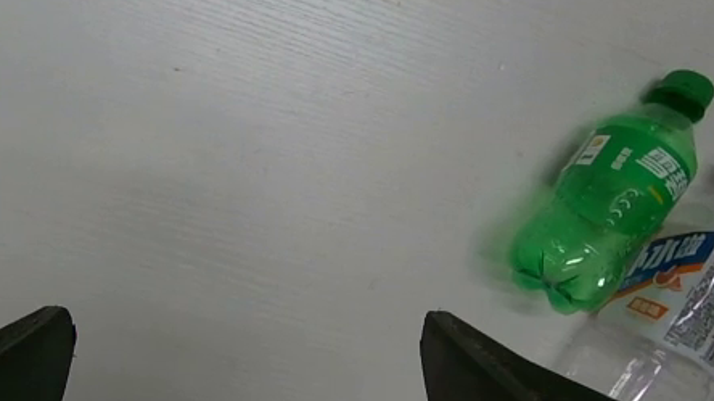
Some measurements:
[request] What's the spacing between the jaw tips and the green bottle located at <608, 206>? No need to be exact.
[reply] ~11 inches
